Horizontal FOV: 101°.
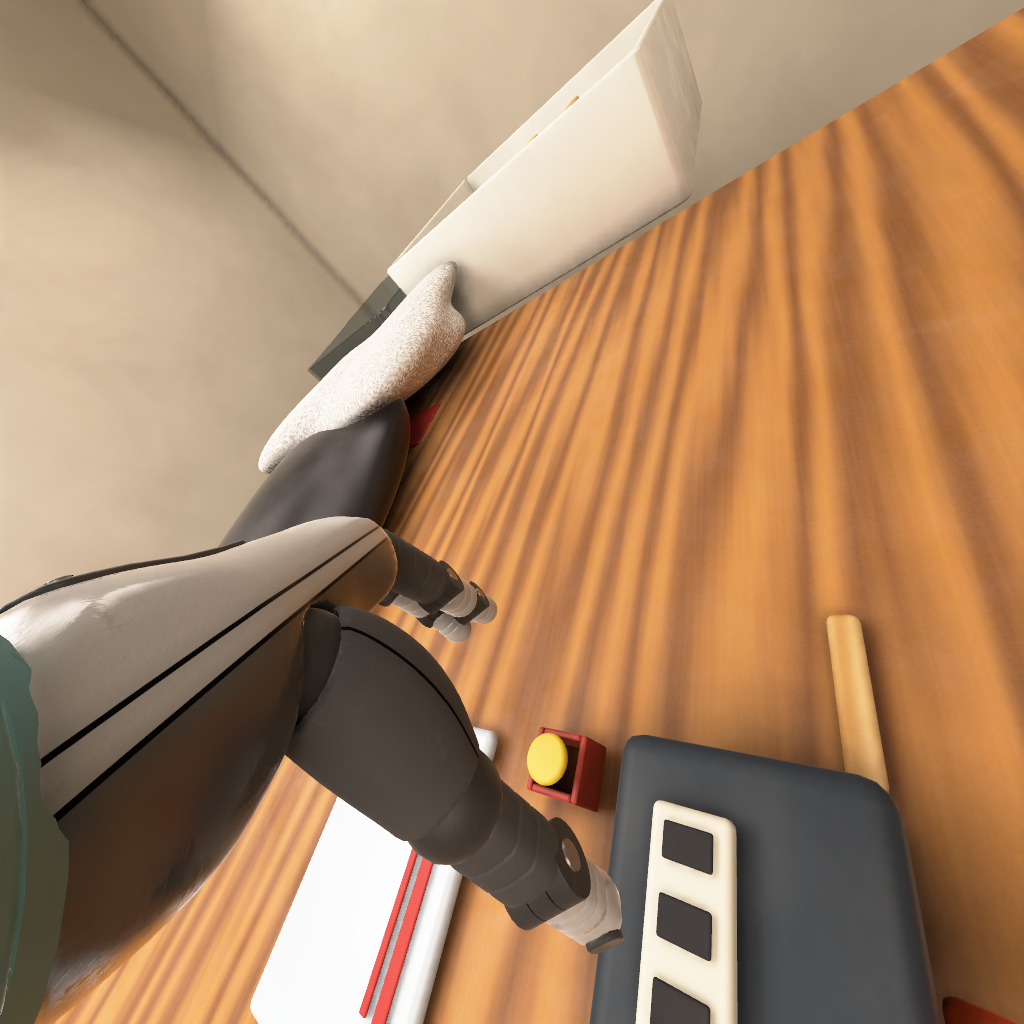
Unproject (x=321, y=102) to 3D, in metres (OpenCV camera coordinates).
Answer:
(-0.687, -1.476, 1.515)

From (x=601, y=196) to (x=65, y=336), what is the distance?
1.653 m

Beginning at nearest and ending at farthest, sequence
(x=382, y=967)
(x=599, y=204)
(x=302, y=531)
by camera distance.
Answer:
(x=302, y=531) < (x=382, y=967) < (x=599, y=204)

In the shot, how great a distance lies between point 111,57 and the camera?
59.36 inches

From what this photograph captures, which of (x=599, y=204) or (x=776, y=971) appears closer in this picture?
(x=776, y=971)

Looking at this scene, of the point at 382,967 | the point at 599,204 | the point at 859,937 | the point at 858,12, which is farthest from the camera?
the point at 858,12

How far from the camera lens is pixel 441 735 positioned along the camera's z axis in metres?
0.082

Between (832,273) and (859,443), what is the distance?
20.9 centimetres

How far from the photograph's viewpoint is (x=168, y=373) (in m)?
1.493

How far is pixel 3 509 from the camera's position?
1158mm

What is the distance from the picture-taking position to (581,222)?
727 mm

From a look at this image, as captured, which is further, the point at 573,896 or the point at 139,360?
the point at 139,360

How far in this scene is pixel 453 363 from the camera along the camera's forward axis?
2.986ft

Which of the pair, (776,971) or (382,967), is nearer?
(776,971)

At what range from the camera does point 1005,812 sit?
157 millimetres

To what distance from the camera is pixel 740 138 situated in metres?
1.293

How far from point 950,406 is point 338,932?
20.00 inches

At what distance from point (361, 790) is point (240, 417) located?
1.933m

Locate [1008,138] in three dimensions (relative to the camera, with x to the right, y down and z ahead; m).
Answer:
(0.408, -0.307, 0.346)

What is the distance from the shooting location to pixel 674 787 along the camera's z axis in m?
0.176

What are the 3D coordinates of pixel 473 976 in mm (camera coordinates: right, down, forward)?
(-21, 251, 227)

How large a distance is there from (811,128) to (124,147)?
2282 mm

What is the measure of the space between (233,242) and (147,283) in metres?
0.414
